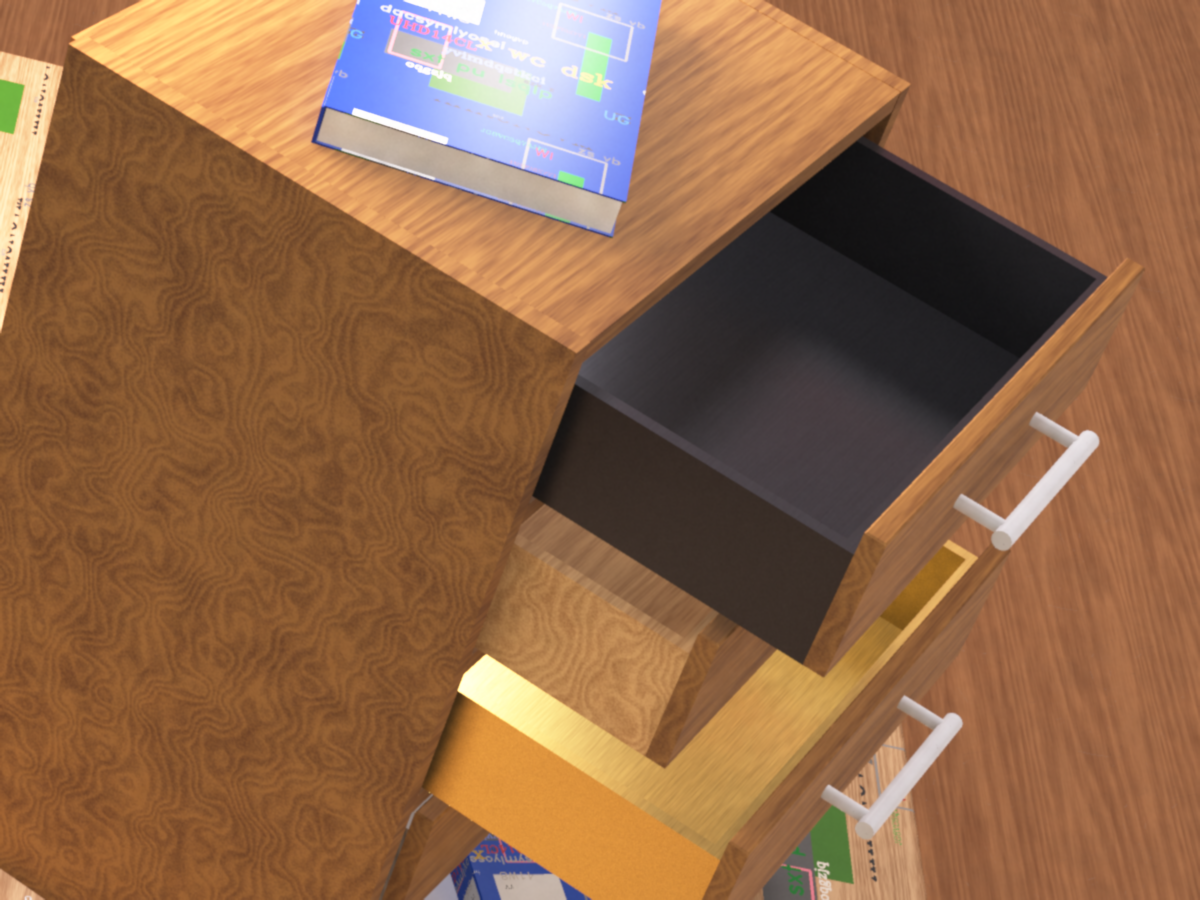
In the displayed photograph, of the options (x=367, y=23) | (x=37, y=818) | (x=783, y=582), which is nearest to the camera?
(x=783, y=582)

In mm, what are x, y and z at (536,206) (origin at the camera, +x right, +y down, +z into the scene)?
(-31, -119, 1541)

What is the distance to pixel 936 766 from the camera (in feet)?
11.68

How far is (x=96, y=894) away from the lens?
1.79 metres

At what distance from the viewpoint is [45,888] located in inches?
71.26

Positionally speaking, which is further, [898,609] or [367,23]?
[898,609]

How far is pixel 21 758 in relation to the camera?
177.2 centimetres

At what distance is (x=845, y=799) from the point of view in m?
1.68

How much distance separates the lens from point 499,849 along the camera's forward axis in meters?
1.89

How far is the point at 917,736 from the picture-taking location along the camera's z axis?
3.59 meters

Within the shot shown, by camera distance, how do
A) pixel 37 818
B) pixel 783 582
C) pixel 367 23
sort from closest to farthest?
pixel 783 582 → pixel 367 23 → pixel 37 818

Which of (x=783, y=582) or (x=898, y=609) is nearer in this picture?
(x=783, y=582)

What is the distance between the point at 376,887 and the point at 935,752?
12.42 inches

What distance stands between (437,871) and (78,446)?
0.31 m

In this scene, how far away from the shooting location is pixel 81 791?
1.76m

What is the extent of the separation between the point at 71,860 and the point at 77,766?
6.8cm

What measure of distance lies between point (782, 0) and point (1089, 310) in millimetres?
3264

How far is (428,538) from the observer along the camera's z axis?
1.55 meters

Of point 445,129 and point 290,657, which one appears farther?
point 290,657

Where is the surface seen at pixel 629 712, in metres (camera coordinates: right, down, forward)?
(0.015, 0.131, 1.567)

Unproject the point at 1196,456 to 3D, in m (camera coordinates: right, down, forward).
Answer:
(0.800, 0.009, 4.220)

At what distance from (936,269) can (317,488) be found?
15.75 inches

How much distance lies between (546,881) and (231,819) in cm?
24.9
